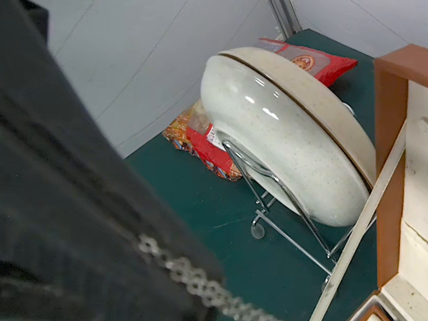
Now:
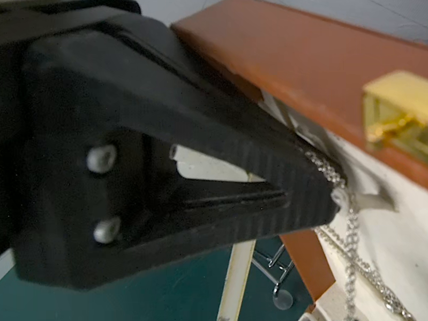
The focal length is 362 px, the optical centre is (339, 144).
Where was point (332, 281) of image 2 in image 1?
[397, 273]
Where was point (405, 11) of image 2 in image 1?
out of view
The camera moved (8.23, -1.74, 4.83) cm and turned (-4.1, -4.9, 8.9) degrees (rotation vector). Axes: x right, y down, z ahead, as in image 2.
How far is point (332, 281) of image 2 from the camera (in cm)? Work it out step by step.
Match in image 1: (397, 273)
Lens distortion: small, but non-square pixels can throw off triangulation
Depth by eye ≈ 22.3 cm
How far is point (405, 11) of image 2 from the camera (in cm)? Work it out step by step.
Match in image 1: out of view, so can't triangulate
Depth by eye ≈ 40.0 cm
